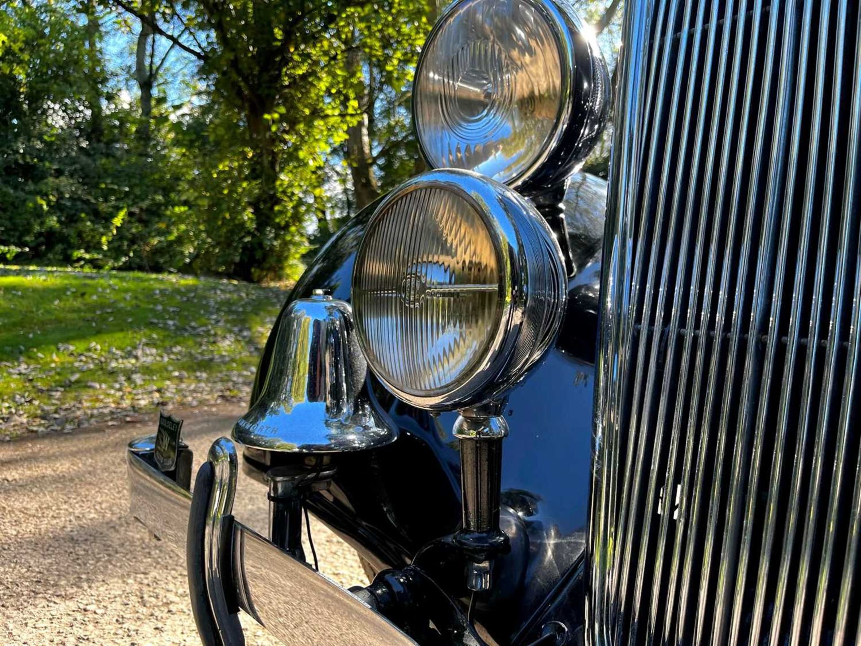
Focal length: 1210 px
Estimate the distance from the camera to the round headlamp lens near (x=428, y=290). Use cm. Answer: About 96.7 cm
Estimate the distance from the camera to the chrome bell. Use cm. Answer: About 116.2 cm
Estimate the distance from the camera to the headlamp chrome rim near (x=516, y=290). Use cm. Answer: About 92.6 cm
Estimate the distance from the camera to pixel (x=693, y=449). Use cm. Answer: About 86.7 cm
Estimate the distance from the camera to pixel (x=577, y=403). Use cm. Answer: About 112.5 cm
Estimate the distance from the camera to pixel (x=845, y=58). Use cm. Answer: About 81.5 cm
